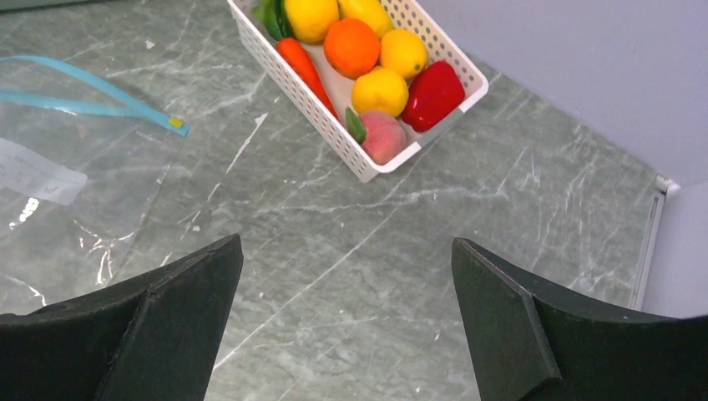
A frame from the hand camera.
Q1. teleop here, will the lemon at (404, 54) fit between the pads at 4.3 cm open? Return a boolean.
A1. False

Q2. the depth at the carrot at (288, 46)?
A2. Approximately 46.7 cm.

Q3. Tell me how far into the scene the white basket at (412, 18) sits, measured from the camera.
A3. Approximately 50.6 cm.

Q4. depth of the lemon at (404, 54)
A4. Approximately 48.2 cm.

